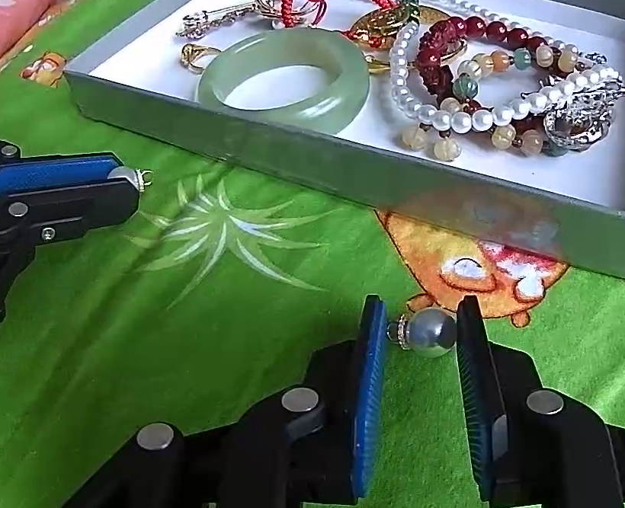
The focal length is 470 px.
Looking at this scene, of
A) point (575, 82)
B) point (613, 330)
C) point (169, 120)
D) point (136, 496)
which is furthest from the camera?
point (169, 120)

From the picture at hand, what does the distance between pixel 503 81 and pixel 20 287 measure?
9.34 inches

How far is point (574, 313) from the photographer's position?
12.7 cm

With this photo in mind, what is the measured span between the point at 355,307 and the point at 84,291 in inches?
4.18

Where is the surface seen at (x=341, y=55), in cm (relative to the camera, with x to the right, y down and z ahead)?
(1.1, -8.7, 19.5)

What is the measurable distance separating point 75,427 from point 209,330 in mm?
62

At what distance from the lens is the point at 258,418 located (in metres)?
0.08

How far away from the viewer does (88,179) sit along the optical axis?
16.8 centimetres

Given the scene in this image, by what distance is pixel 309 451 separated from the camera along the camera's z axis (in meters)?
0.08

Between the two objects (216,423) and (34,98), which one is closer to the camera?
(216,423)

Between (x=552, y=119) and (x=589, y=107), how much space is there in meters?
0.02

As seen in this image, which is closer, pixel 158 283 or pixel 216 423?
pixel 216 423

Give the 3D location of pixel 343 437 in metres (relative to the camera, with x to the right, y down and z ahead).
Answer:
(0.004, 0.033, 0.079)

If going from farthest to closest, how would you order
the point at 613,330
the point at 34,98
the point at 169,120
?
the point at 34,98, the point at 169,120, the point at 613,330

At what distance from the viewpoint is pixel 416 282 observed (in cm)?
14.5

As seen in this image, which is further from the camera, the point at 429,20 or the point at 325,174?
the point at 429,20

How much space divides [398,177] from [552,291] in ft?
0.20

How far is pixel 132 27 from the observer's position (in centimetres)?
24.2

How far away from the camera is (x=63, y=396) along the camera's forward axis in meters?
0.15

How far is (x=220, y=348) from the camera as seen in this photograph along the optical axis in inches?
5.77

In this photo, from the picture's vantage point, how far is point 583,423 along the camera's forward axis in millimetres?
67

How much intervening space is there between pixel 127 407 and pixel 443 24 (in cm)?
20.5

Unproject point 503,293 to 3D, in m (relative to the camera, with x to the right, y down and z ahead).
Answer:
(0.058, 0.013, 0.137)
